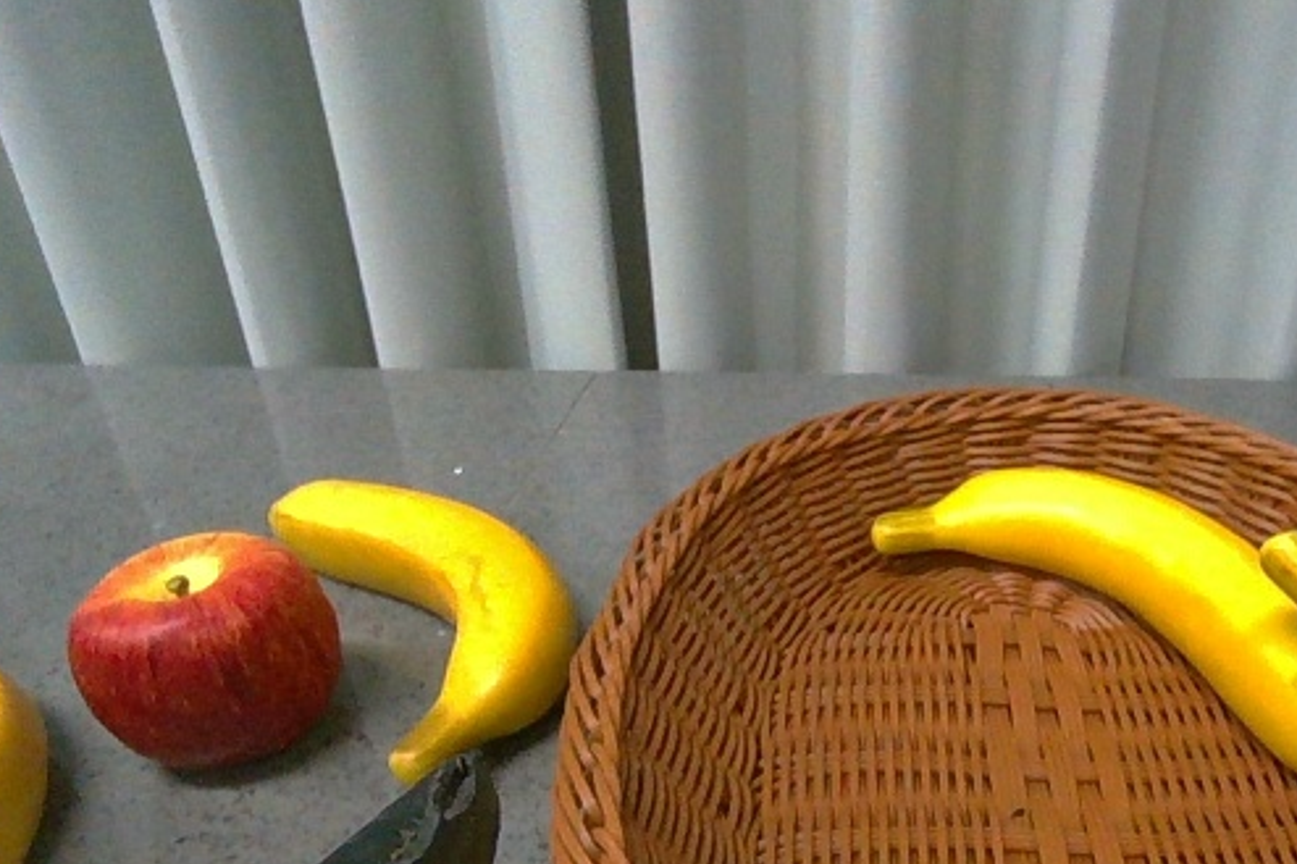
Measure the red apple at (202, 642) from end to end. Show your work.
Physical size ~ 7.3 cm
Edges: (177, 538), (233, 763)
Size in the image = sqrt((233 - 177)**2 + (763 - 538)**2) = 232 px
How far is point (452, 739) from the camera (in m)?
0.319
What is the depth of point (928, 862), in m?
0.282
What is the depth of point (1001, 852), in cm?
28.5
